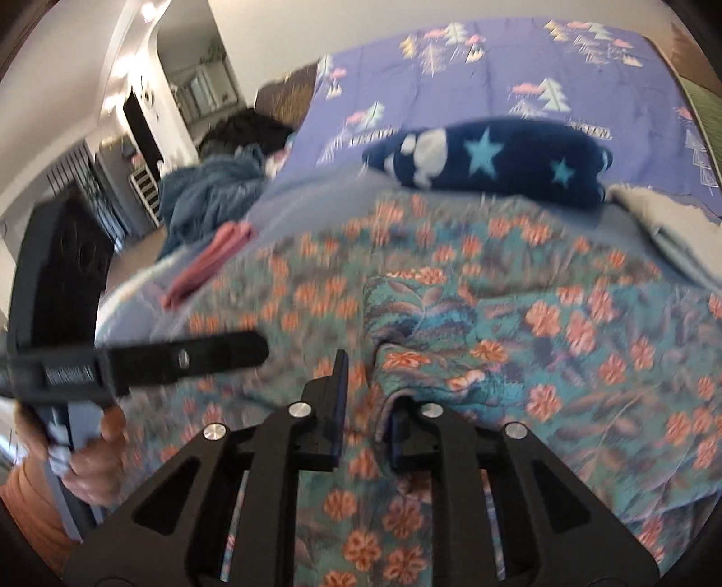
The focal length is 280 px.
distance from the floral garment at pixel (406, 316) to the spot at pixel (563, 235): 15.2 cm
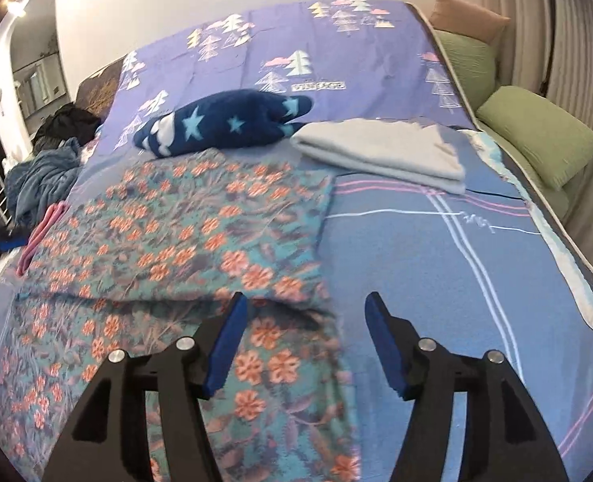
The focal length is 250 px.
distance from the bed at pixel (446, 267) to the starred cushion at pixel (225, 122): 33.5 cm
